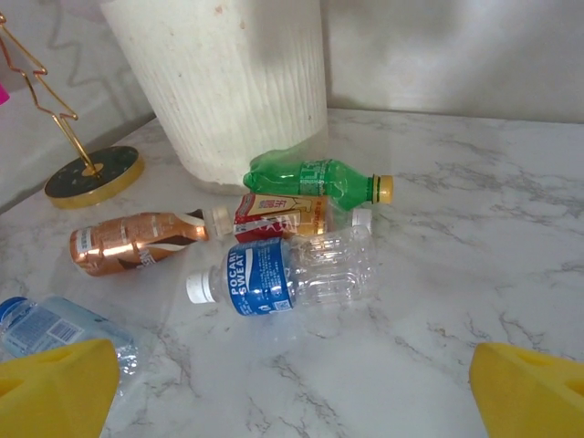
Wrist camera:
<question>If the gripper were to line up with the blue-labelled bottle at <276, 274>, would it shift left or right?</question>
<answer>left</answer>
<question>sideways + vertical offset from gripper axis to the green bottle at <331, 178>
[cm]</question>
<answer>right 3.7 centimetres and down 4.2 centimetres</answer>
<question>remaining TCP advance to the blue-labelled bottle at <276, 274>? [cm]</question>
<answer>16.9 centimetres</answer>
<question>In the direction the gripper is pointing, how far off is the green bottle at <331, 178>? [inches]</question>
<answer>11.3 inches</answer>
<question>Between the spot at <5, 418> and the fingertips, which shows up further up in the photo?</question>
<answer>the fingertips</answer>
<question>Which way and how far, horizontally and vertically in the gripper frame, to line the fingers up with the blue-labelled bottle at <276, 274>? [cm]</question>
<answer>left 1.4 centimetres and down 8.3 centimetres</answer>
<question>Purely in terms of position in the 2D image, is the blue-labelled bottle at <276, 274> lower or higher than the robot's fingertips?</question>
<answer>higher</answer>
